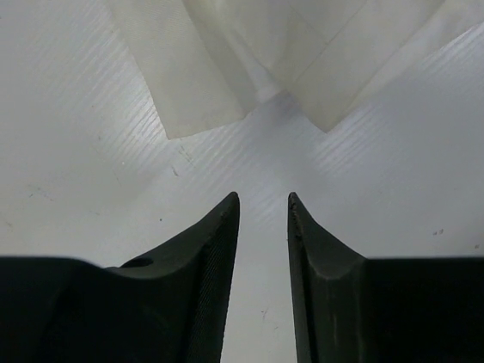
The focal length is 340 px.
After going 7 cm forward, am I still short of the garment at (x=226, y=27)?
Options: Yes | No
Yes
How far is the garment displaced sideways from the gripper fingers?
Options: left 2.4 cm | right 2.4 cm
left 2.4 cm
